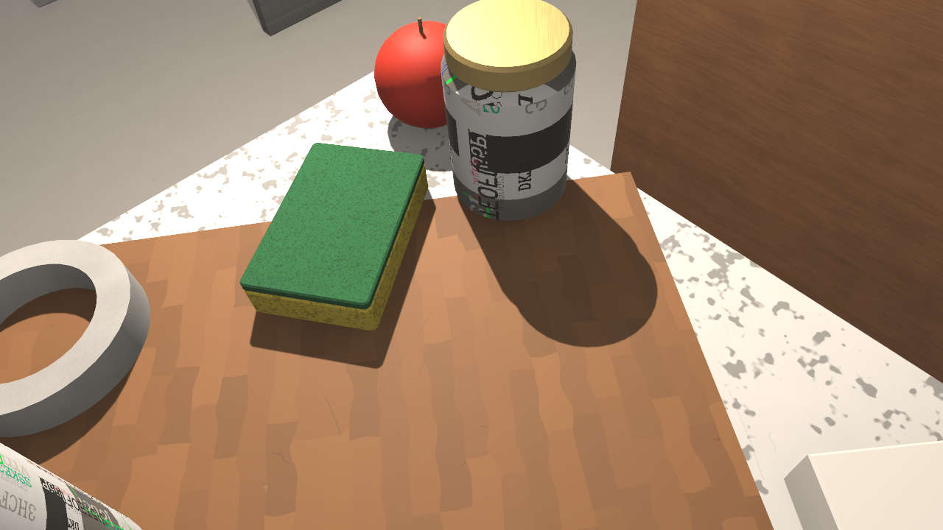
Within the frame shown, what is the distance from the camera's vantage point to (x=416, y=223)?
1.315 ft

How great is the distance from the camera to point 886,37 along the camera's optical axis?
21.39 inches

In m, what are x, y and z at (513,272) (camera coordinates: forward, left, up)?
(0.373, -0.025, -0.005)

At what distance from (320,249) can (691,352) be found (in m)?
0.207

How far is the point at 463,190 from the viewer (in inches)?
15.33

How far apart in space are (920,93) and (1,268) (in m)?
0.695

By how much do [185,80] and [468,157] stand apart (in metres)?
1.629

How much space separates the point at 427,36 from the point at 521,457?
0.264 metres

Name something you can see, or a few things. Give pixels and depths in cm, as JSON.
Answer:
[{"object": "sponge", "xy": [338, 236], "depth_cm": 36.1}]

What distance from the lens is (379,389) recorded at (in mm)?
334

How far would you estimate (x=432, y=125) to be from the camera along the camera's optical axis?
43.2 centimetres

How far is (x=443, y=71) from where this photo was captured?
339 millimetres

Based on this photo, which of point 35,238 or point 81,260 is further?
point 35,238

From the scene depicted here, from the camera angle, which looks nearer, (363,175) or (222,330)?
(222,330)

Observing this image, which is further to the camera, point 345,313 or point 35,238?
point 35,238

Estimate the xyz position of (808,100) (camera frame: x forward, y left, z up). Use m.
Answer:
(0.631, -0.332, 0.162)

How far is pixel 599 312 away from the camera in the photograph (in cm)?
35.4

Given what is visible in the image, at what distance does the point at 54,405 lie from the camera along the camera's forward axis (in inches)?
12.63
